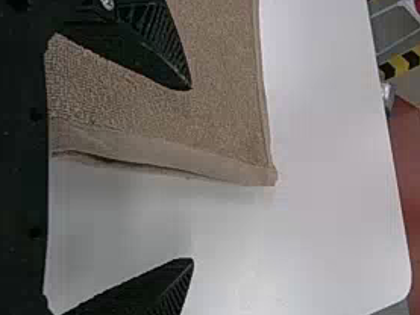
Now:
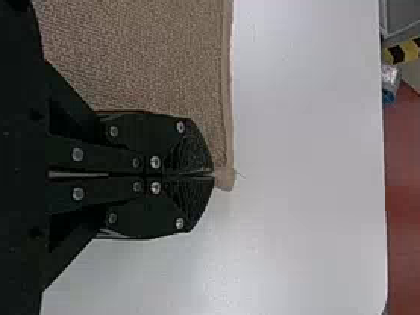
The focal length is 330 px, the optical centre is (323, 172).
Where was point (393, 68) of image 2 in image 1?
[385, 84]
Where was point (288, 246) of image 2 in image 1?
[323, 231]
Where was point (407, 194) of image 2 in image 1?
[414, 203]
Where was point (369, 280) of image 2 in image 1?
[393, 264]
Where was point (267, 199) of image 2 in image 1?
[302, 192]
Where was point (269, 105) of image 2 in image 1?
[293, 116]
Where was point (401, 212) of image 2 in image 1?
[411, 222]
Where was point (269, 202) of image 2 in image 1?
[303, 195]
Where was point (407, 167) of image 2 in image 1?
[411, 177]
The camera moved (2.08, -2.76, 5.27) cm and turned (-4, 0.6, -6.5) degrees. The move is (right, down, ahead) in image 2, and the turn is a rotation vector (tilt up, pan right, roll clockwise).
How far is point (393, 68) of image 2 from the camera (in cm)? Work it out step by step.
In image 1: (385, 84)
Lens distortion: small
With the camera's turn undone = (385, 84) rotated by (4, -0.6, 6.5) degrees = (394, 67)
Shift in x = 394 − 393 = 1 px, too small to triangulate
Depth ≈ 211.5 cm
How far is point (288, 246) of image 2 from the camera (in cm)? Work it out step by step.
In image 1: (323, 231)
Lens distortion: small
With the camera's turn undone = (323, 231) rotated by (4, -0.6, 6.5) degrees = (314, 207)
Shift in y = 207 − 246 = -39 px
Pixels from centre = 207 − 172 = 35 px
Depth = (focal length × move down − pixels from centre × move ahead) / shift = (330 × (-2.76) − 35 × 5.27) / (-39) = (-910.8 − 184.45) / (-39) = -1095.25 / (-39) = 28.1 cm
